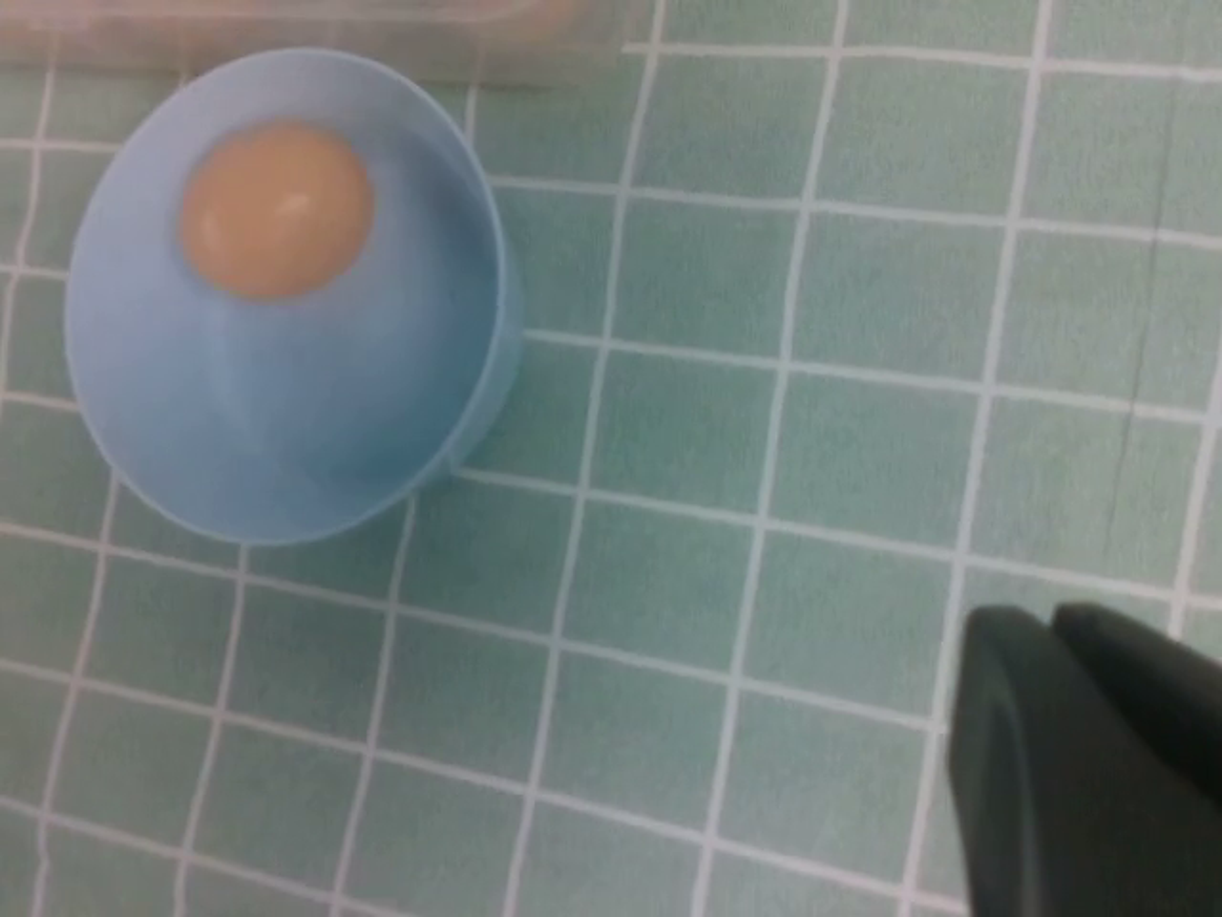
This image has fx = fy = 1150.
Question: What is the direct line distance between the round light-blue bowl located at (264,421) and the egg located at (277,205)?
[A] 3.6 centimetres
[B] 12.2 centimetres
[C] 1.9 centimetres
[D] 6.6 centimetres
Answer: D

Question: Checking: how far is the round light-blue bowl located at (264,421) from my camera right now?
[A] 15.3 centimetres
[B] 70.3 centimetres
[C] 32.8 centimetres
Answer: C

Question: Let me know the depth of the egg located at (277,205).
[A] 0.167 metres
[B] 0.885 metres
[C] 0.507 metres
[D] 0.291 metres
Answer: D

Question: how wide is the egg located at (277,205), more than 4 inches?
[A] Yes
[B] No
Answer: B

